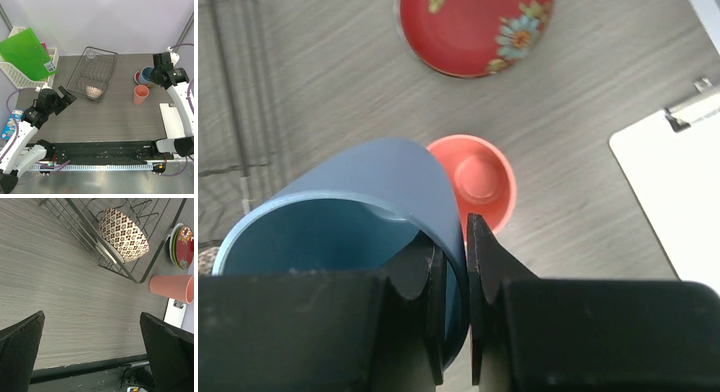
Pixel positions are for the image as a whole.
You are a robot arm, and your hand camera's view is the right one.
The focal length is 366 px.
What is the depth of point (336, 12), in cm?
43.0
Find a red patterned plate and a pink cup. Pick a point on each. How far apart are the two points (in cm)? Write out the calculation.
Red patterned plate: pixel (475, 11), depth: about 37.0 cm
Pink cup: pixel (478, 178), depth: about 39.1 cm
Difference across the image: about 17.0 cm
Depth difference = 39.1 - 37.0 = 2.1 cm
Distance = sqrt(difference across the image^2 + depth difference^2) = sqrt(17.0^2 + 2.1^2) = 17.1 cm
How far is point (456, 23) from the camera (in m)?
0.375
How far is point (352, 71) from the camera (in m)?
0.431
